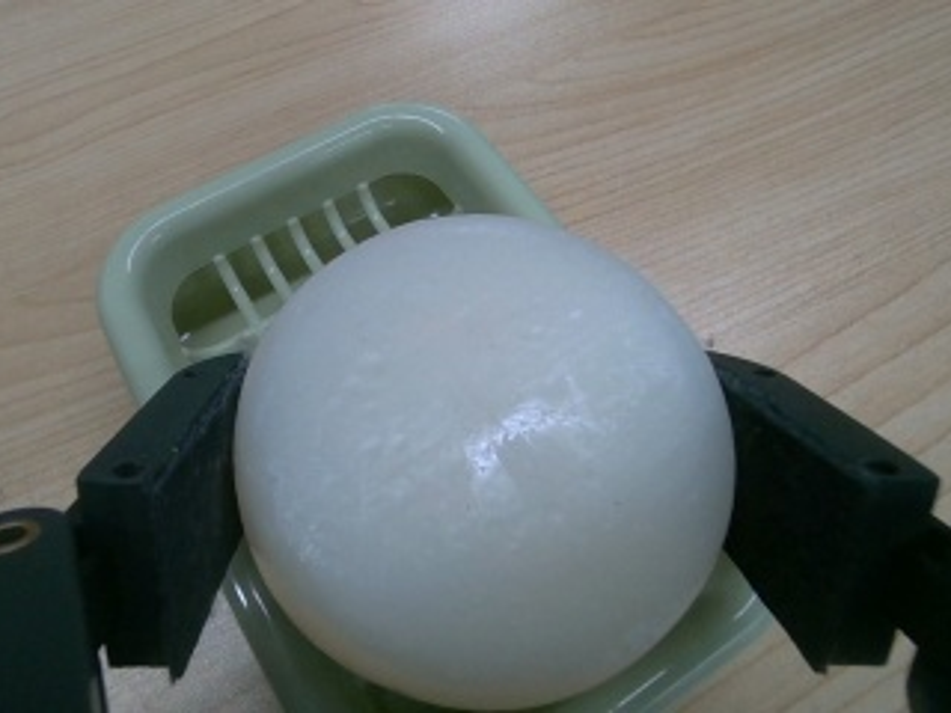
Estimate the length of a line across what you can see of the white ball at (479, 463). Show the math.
Physical size ≈ 5.9 cm
Endpoints: (236, 463), (732, 463)
Size in the image = 732 - 236 = 496 px
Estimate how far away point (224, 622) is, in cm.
12.8
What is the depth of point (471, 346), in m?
0.07
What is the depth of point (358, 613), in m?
0.07
